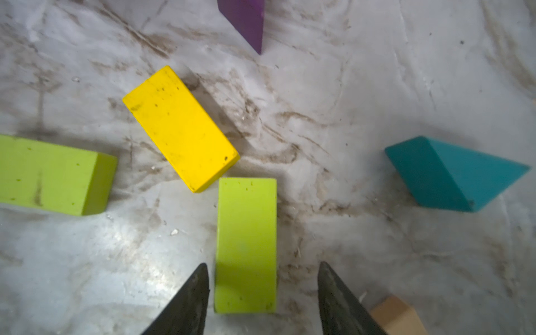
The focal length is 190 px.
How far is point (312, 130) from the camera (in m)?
0.117
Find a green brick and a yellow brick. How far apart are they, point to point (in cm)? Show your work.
Green brick: pixel (246, 232), depth ~ 9.2 cm
Yellow brick: pixel (179, 127), depth ~ 9.6 cm
Gap in the image plane ~ 6.0 cm
Depth gap = 9.6 - 9.2 = 0.4 cm
Distance = sqrt(gap in the image plane**2 + depth gap**2) = sqrt(6.0**2 + 0.4**2) = 6.0 cm
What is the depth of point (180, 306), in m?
0.067
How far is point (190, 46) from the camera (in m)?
0.118
